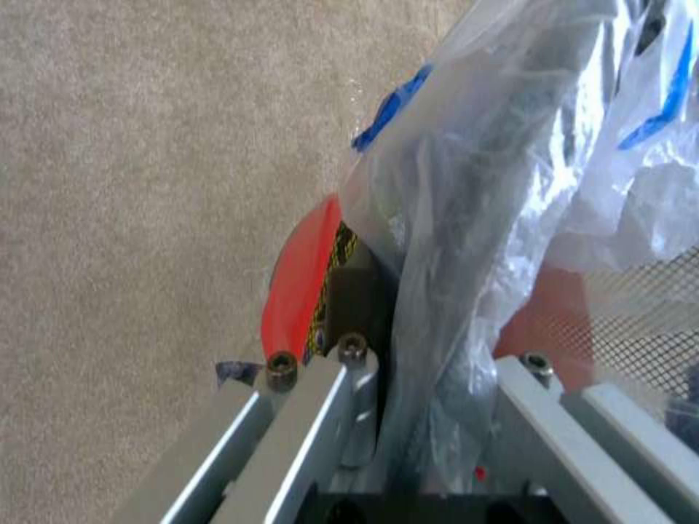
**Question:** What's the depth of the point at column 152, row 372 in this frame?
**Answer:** approximately 387mm

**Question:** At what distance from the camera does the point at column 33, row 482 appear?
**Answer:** approximately 327mm

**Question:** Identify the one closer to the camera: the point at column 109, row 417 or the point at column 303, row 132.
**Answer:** the point at column 109, row 417

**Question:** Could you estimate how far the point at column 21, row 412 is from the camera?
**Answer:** approximately 334mm

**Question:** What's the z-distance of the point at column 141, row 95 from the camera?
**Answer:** approximately 415mm

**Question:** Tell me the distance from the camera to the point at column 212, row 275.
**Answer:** approximately 426mm

